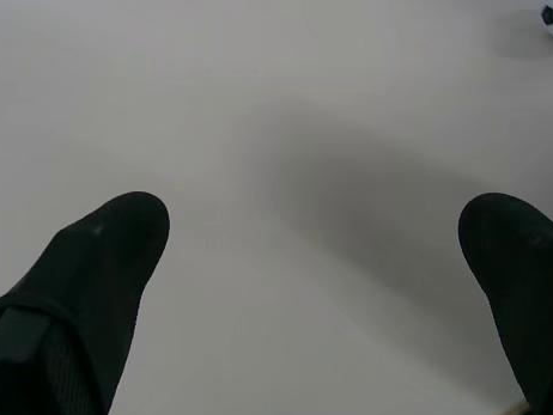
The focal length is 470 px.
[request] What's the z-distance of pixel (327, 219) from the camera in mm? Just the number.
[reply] 154
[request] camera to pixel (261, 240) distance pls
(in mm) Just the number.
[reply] 152
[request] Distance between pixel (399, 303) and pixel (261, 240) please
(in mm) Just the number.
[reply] 46
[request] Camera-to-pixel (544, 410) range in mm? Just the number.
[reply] 72
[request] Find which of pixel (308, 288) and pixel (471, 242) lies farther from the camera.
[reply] pixel (308, 288)
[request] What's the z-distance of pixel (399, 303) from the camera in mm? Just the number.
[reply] 137
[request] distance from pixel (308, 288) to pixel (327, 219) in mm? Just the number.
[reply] 24
